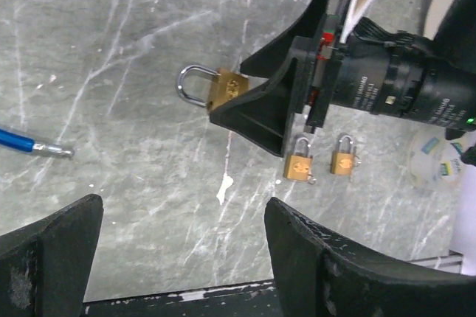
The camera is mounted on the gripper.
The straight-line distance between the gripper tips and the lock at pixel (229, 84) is 222 millimetres.
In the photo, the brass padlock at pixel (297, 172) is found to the right of the gripper.
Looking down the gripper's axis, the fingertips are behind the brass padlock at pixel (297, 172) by 173 millimetres.
